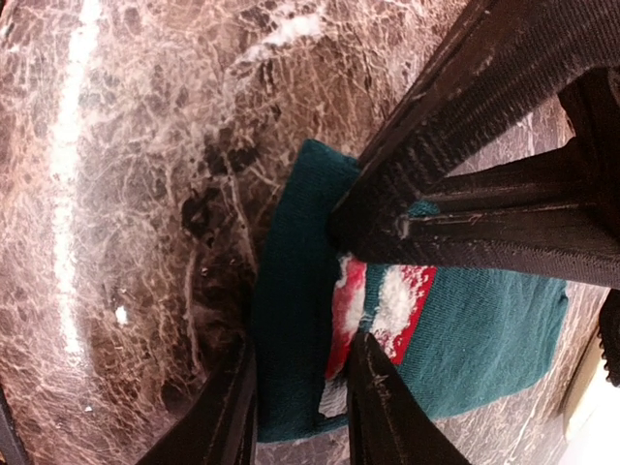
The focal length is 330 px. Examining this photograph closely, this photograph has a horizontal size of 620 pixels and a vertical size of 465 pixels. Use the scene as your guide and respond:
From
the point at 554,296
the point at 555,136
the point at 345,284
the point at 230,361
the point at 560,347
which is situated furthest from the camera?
the point at 560,347

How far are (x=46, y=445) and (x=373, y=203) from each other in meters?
0.120

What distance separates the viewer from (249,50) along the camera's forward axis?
78mm

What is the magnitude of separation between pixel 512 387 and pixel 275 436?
16.4 centimetres

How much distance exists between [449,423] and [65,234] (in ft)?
0.629

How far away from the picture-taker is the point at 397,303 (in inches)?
3.83

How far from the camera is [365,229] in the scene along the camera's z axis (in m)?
0.068

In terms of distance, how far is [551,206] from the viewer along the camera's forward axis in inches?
2.31

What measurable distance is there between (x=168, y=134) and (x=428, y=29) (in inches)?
3.82

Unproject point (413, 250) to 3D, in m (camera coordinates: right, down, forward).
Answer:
(0.024, 0.004, 0.067)

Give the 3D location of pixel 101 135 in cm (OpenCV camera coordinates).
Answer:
(-4.7, -2.3, 6.7)

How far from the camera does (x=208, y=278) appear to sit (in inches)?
3.31

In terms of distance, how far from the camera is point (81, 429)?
0.243 feet

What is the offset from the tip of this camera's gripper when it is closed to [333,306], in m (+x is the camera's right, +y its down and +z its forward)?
(0.008, -0.011, 0.005)

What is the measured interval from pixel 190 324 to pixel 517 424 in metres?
0.278

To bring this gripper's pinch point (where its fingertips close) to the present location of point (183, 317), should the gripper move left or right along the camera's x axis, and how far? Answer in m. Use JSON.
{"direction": "left", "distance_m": 0.032}

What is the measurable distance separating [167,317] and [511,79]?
8.9cm

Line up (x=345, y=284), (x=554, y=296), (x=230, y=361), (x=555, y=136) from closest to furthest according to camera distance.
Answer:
(x=230, y=361)
(x=345, y=284)
(x=555, y=136)
(x=554, y=296)

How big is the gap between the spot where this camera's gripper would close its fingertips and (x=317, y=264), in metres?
0.022

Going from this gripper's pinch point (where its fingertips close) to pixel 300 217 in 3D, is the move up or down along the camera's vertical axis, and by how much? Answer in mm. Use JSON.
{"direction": "up", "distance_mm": 34}

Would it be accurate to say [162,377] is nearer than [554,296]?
Yes

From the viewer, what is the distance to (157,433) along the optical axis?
0.277 ft

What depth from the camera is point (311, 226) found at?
8.3cm

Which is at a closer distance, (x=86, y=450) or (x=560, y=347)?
(x=86, y=450)

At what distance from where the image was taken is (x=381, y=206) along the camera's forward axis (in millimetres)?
62

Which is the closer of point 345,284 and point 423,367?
point 345,284

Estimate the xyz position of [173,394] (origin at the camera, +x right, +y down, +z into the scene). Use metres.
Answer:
(-0.037, 0.047, 0.085)
